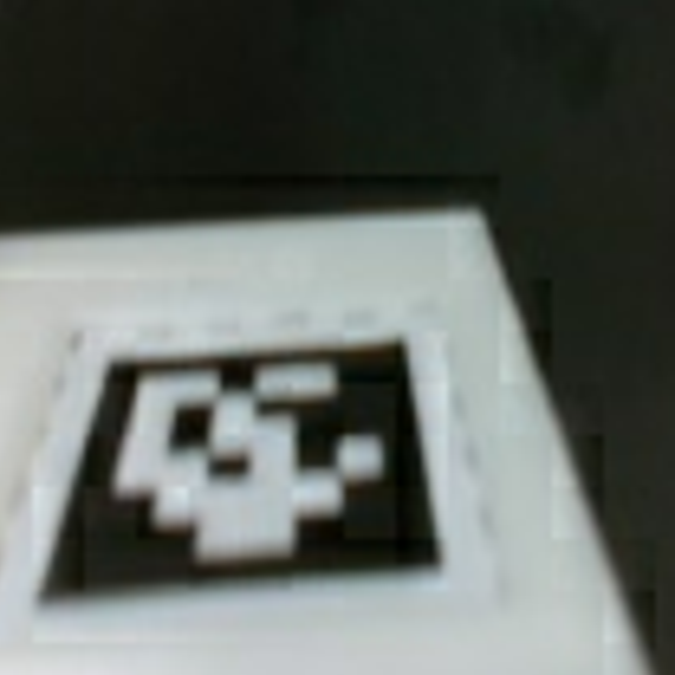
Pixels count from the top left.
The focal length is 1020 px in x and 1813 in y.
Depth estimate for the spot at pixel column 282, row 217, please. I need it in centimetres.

13.6 centimetres

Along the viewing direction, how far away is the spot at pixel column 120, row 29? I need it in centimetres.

13.0 centimetres

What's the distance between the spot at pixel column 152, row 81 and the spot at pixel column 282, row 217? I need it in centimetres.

2.0 centimetres

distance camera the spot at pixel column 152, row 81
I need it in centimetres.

13.2 centimetres

